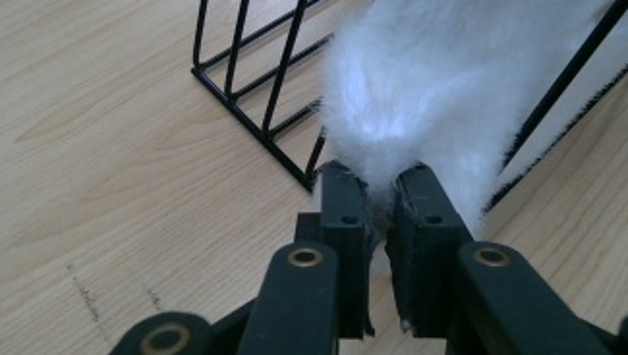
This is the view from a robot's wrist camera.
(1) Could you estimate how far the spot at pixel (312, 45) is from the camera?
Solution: That's 236 mm.
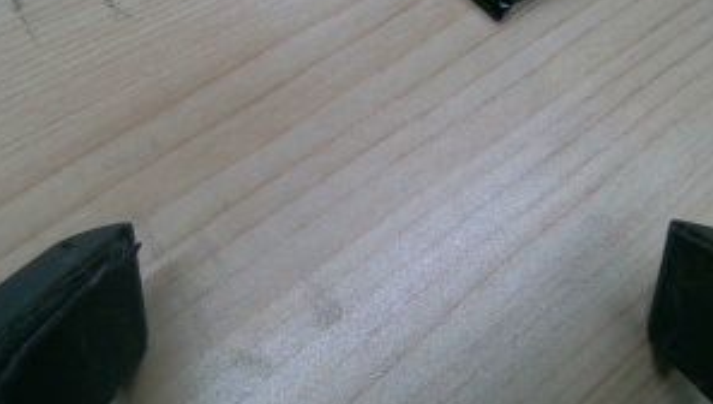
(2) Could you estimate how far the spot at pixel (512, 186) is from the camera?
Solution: That's 114 mm.
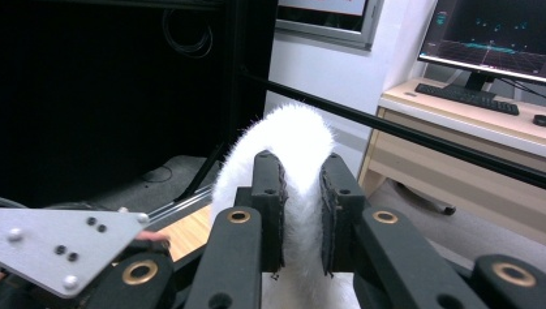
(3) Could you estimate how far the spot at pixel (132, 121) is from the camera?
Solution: That's 1467 mm.
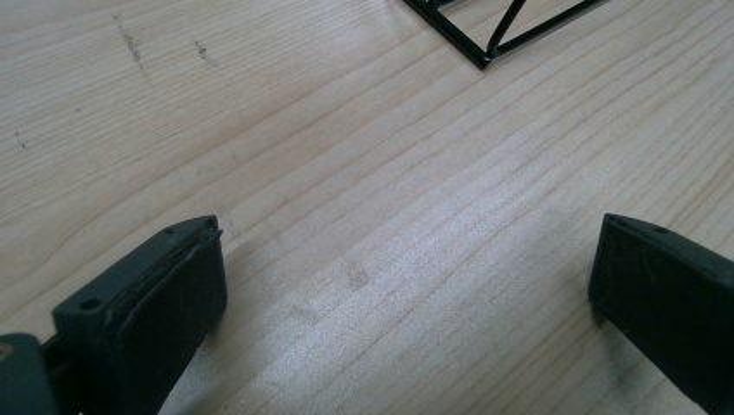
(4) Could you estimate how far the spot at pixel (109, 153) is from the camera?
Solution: That's 120 mm.
